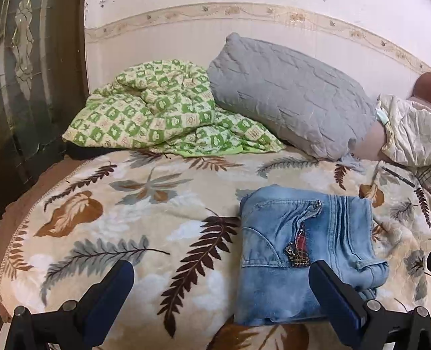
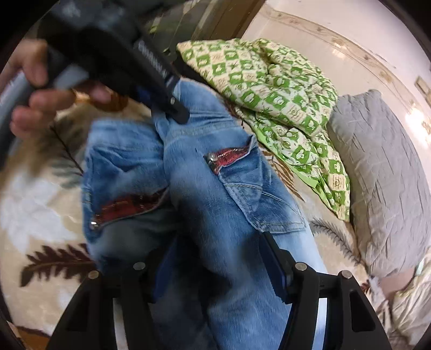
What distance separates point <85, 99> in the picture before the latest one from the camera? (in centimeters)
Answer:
Approximately 97.9 centimetres
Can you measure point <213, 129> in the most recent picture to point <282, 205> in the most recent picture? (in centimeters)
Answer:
Approximately 10.6 centimetres
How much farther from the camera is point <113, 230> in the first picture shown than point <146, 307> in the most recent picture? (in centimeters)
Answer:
26.5 centimetres
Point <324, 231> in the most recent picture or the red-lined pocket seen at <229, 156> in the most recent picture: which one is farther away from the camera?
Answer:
Point <324, 231> in the most recent picture
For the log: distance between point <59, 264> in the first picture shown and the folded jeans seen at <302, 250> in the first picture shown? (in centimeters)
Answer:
Approximately 35.9 centimetres
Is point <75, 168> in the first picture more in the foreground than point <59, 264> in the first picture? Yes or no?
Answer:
No
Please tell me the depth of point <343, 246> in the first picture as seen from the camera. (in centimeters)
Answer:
Approximately 23.1 centimetres
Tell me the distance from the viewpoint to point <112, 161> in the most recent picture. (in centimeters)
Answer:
Approximately 12.4 centimetres
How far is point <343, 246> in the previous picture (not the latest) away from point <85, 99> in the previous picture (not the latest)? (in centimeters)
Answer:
Approximately 132.3 centimetres
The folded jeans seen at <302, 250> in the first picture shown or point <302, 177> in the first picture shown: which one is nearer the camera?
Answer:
The folded jeans seen at <302, 250> in the first picture shown
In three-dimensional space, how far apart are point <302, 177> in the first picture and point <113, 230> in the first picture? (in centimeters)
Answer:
Approximately 44.6 centimetres
